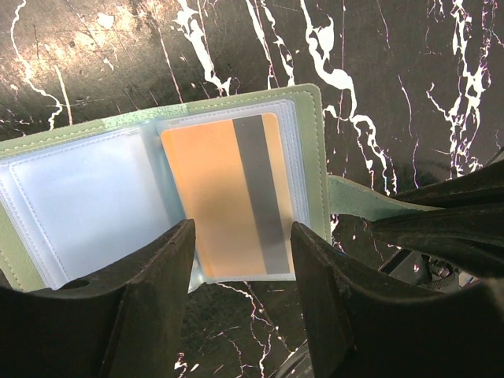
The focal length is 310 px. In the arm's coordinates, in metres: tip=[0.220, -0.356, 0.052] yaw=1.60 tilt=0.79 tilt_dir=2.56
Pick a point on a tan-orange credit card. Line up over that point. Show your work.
Tan-orange credit card: pixel (226, 163)
Where the gripper would land: (239, 227)
Gap right in the image ~ -0.007 m
Gap up in the image ~ 0.032 m
Image right, in the arm's axes = (cos(yaw), sin(yaw)) = (cos(1.60), sin(1.60)) = (-0.029, 1.000)
Image up, in the arm's axes = (-sin(yaw), cos(yaw)) = (-1.000, -0.029)
Move = gap right * image right + gap up * image up = -0.007 * (-0.029, 1.000) + 0.032 * (-1.000, -0.029) = (-0.032, -0.008) m
Target = tip + move = (0.220, -0.356) + (-0.032, -0.008) = (0.188, -0.364) m
Distance to move = sqrt((-0.032)**2 + (-0.008)**2) = 0.033 m
Lined up before the move (within 0.02 m)? 0.033 >= 0.02, so no
